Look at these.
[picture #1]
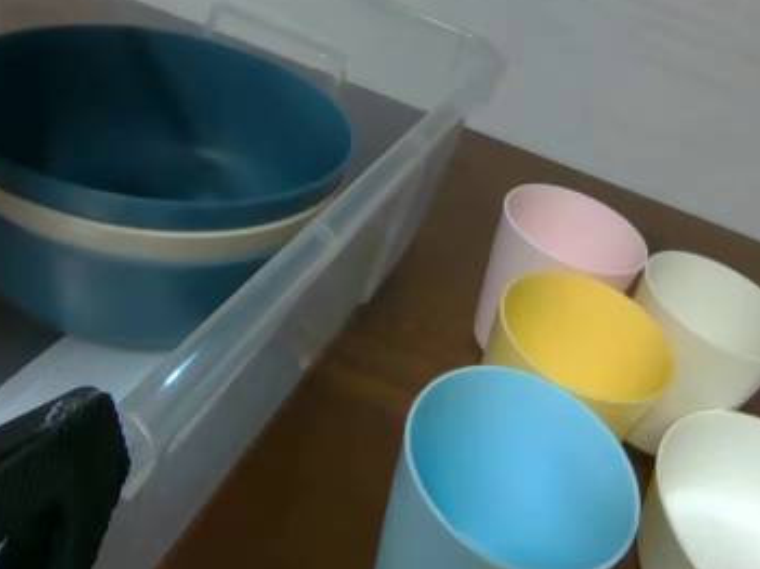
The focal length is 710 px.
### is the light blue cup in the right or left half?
Right

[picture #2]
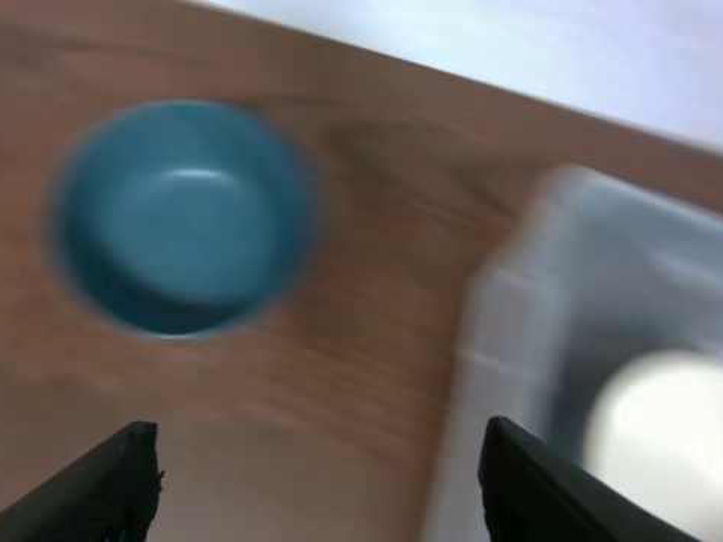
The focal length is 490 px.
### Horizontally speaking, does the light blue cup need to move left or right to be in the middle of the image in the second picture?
Right

